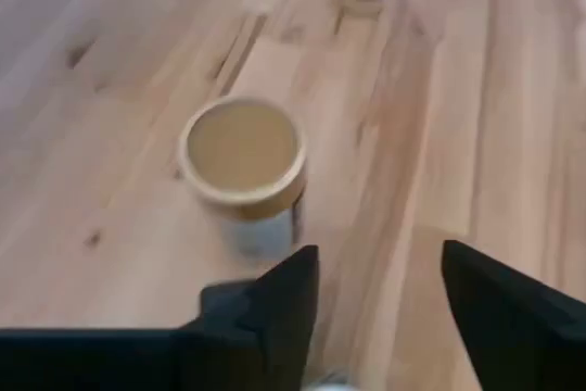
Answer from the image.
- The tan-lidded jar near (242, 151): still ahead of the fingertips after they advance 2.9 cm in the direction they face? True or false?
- True
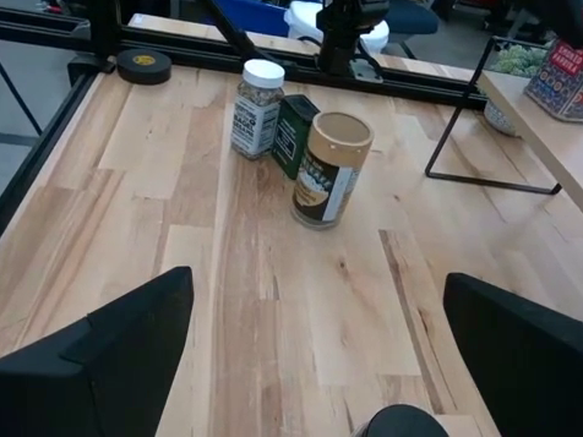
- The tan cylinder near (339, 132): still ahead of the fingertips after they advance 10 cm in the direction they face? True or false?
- True
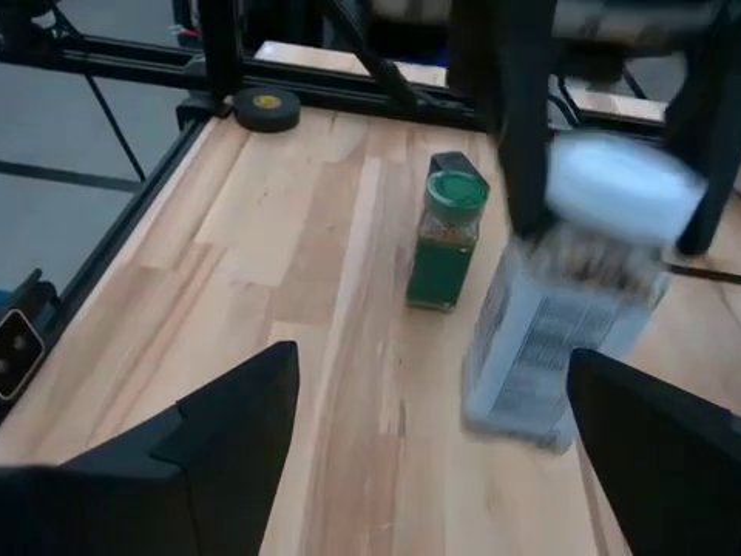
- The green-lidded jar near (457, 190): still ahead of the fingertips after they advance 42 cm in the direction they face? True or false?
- False
